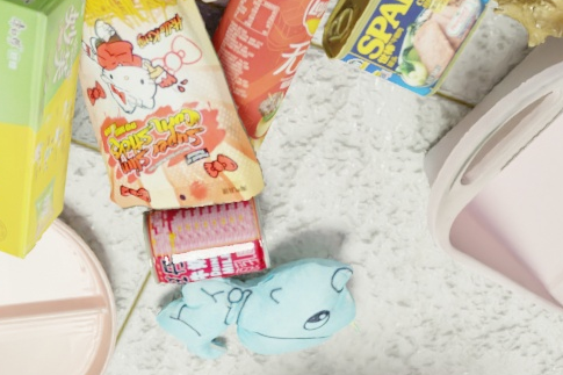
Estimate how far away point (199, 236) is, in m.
0.819
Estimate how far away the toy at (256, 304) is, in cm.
88.9
